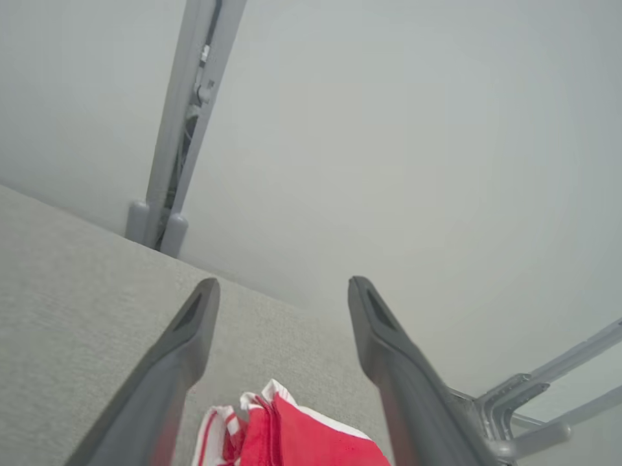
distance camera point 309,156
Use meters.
0.566 meters or so.
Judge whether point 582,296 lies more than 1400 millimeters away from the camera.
no
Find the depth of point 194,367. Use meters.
0.081 meters from the camera.
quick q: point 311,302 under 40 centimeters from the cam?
no
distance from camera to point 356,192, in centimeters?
Depth: 59.3 centimeters.
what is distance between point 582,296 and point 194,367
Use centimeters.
About 83.6 centimeters apart.
